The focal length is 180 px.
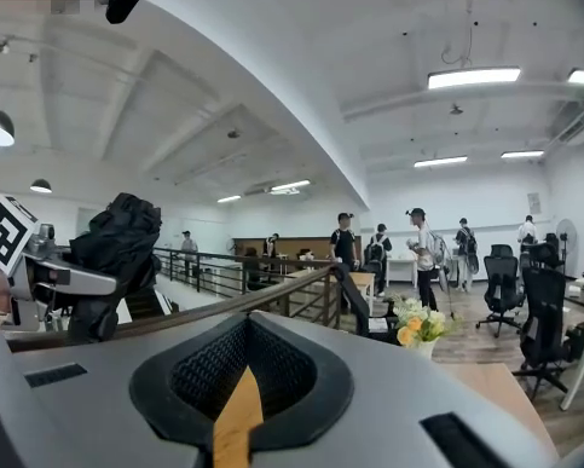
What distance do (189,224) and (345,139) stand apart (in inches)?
229.37

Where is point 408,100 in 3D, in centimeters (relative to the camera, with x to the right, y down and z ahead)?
(207.9, -217.0, 249.9)

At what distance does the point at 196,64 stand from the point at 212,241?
680.2cm

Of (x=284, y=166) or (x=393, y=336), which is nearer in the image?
(x=393, y=336)

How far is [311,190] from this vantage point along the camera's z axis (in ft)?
20.438

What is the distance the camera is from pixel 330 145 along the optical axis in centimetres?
198.8

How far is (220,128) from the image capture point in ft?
10.328

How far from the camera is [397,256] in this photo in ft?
17.156

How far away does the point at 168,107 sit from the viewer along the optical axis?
2.421 metres

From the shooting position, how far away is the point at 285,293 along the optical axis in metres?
1.094

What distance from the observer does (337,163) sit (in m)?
2.198

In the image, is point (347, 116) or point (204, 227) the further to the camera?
point (204, 227)

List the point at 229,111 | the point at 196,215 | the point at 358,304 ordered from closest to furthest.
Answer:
the point at 358,304
the point at 229,111
the point at 196,215

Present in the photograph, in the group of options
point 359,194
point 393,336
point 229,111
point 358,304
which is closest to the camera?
point 393,336

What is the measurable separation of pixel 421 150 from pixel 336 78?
10.640 ft

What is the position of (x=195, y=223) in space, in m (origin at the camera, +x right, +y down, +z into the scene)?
(-3.616, -0.377, 6.229)

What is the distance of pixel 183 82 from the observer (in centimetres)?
198.0

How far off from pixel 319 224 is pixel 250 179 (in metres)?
2.772

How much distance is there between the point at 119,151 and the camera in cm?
337.9

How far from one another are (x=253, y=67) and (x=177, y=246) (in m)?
6.393

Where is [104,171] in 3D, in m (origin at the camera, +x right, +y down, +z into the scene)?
(-5.588, -1.855, 3.555)

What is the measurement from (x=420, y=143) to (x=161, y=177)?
7.867 metres
